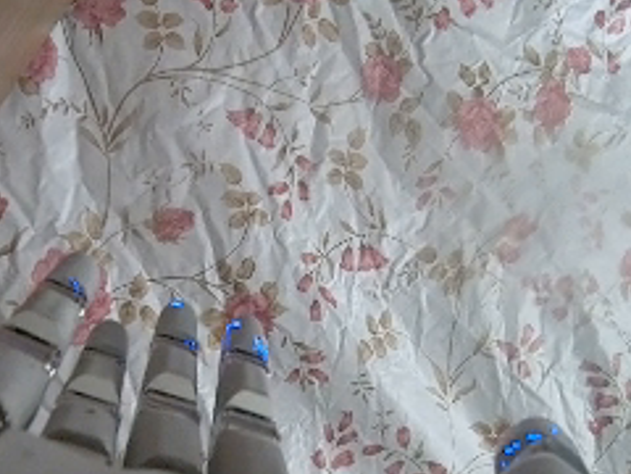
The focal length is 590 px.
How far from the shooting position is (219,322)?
0.58m

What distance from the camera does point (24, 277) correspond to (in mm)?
512

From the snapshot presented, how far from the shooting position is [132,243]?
1.851ft

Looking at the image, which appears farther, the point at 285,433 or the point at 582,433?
the point at 582,433

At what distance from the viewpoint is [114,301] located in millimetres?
546

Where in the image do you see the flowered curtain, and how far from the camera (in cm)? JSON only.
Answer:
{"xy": [443, 132], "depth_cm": 67.0}

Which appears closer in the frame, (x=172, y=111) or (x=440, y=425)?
(x=172, y=111)

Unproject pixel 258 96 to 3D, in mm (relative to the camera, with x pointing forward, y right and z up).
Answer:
(614, -61, 126)

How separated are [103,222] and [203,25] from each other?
204mm

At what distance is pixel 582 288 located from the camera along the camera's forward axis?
710 mm

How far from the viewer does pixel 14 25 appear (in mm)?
470

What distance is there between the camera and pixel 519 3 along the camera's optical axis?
70.6 centimetres

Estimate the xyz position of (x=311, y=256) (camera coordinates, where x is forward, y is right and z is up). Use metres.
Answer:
(0.618, -0.007, -0.022)

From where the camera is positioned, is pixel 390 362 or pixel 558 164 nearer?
pixel 390 362

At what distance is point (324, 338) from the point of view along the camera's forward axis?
60.8 cm

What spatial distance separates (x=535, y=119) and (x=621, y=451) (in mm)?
370

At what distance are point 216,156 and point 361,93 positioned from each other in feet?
0.55

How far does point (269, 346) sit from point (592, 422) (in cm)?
39.8
